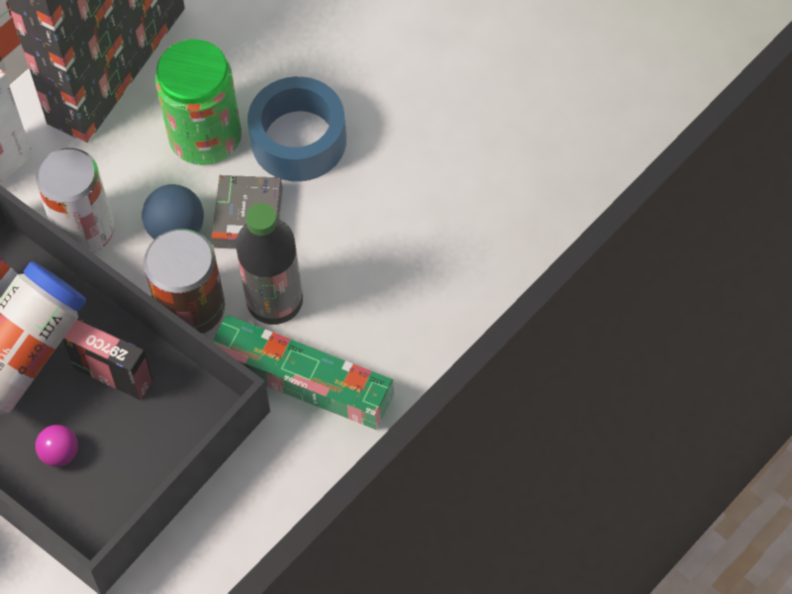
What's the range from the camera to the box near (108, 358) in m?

Somewhere near 2.23 metres.

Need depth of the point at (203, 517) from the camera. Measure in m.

Approximately 2.23 metres.

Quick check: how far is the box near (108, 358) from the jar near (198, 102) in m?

Straight line: 0.29 metres.

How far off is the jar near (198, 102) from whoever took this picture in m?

The jar near (198, 102) sits about 2.31 metres away.

